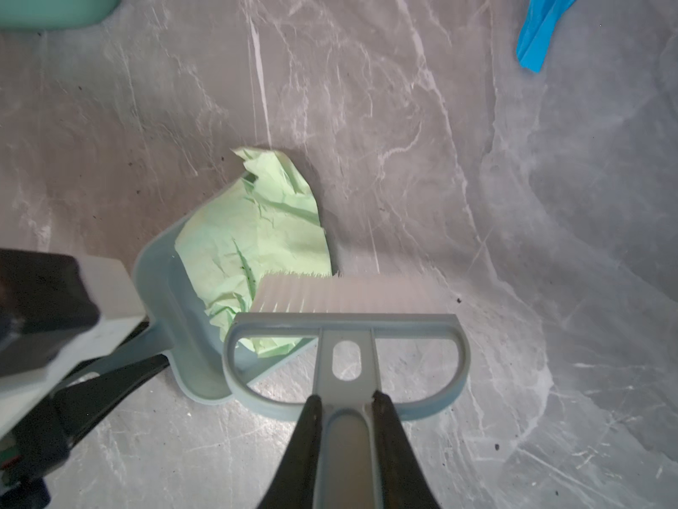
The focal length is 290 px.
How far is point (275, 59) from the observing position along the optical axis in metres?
0.23

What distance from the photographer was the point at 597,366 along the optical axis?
17.9 cm

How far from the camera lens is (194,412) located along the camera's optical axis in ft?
0.74

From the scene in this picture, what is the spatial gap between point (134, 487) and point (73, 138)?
28.0 cm

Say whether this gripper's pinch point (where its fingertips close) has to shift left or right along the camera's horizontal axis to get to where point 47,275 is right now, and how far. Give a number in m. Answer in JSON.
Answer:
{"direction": "left", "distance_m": 0.102}

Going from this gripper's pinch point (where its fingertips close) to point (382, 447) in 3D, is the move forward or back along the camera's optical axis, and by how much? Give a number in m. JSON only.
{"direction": "back", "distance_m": 0.030}

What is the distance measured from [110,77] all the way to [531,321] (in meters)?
0.39

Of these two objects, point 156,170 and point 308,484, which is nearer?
point 308,484

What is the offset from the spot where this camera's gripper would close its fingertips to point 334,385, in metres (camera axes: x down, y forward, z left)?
(-0.009, -0.003, 0.003)

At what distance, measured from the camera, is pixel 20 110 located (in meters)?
0.28

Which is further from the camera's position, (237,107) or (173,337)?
(237,107)

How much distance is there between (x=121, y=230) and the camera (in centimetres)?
24.7

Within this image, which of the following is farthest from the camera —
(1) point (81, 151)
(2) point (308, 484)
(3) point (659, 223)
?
(1) point (81, 151)

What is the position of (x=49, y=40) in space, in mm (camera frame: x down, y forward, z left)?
(-192, 277, 277)

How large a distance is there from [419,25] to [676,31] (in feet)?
0.56

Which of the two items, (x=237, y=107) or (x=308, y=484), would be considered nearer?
(x=308, y=484)

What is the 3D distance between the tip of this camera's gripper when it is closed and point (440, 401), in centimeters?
3.3

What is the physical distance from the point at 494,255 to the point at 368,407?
0.502 feet

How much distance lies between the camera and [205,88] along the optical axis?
0.24 meters

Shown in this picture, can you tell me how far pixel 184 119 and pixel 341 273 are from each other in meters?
0.18

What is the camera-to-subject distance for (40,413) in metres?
0.14

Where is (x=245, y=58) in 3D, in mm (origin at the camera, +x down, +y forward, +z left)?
(-154, 238, 78)

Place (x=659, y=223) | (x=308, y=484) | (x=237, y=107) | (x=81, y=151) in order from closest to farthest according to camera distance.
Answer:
1. (x=308, y=484)
2. (x=659, y=223)
3. (x=237, y=107)
4. (x=81, y=151)

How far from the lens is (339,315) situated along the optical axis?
0.12 metres

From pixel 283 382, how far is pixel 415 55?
0.824 feet

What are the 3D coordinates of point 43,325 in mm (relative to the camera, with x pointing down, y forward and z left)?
(21, 95, 94)

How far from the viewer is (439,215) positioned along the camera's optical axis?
0.663 feet
